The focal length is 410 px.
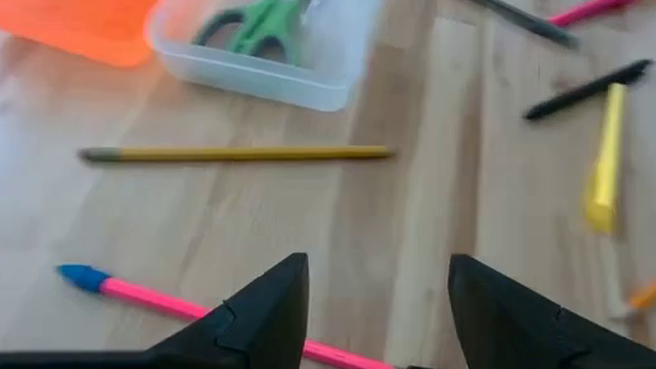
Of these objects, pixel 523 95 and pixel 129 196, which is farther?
pixel 523 95

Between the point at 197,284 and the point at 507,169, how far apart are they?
0.20 metres

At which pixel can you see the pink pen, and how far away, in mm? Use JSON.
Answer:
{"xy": [178, 305], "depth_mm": 200}

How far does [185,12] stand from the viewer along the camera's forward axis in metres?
0.30

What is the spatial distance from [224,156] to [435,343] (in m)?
0.16

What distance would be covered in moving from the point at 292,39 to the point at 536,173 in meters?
0.19

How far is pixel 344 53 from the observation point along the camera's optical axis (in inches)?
12.15

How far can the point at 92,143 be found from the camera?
0.25 metres

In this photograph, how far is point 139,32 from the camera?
27.1 cm

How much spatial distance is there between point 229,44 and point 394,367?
9.26 inches

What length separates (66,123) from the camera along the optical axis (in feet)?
0.85

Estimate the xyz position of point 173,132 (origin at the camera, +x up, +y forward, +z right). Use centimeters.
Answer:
(3.2, 26.0, -9.5)

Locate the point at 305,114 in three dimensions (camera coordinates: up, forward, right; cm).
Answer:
(4.6, 27.6, -1.5)

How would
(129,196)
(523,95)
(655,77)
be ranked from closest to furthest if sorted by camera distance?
(129,196) → (523,95) → (655,77)

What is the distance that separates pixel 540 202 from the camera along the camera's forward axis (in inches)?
9.98

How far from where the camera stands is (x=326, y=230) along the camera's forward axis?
9.15 inches

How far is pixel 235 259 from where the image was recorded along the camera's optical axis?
0.720ft

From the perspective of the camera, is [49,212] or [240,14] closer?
[49,212]
